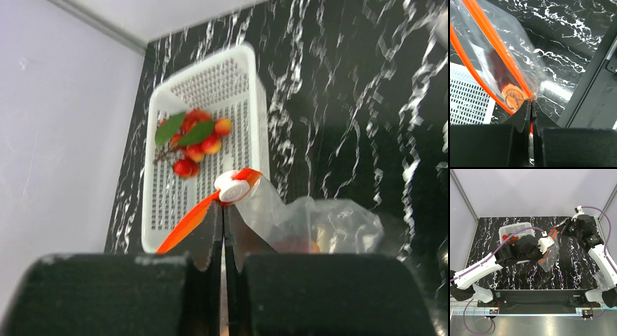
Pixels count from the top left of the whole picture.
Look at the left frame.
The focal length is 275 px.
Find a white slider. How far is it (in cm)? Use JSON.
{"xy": [235, 187], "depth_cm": 13.6}
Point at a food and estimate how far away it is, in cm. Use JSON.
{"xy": [190, 140], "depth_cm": 49.0}
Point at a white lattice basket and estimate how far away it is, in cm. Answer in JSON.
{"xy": [210, 91], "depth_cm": 55.6}
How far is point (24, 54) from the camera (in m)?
0.643
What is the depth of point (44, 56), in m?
0.674
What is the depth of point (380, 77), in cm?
40.4
